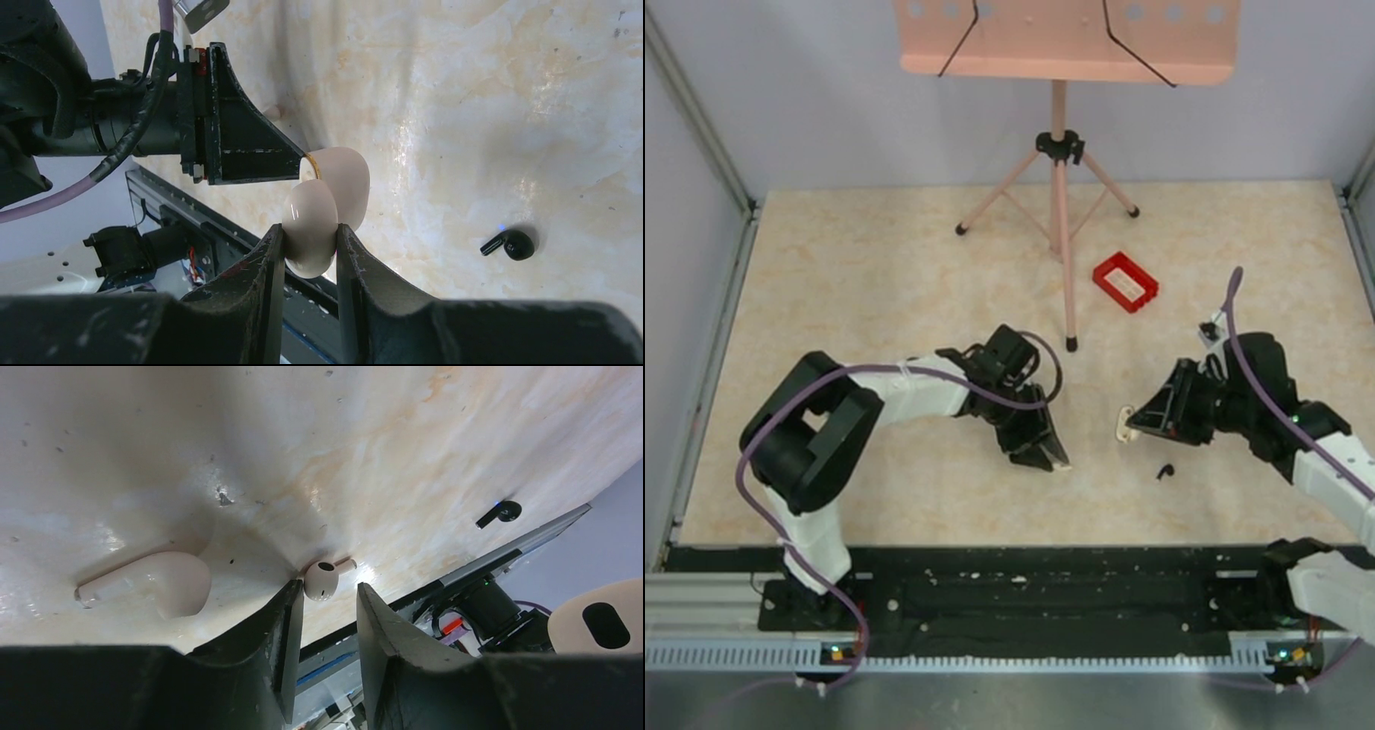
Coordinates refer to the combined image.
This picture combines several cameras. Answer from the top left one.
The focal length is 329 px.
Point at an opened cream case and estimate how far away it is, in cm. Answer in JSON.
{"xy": [334, 178], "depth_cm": 14.5}
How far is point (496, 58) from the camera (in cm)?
17.8
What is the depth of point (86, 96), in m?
0.217
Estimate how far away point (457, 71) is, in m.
0.194
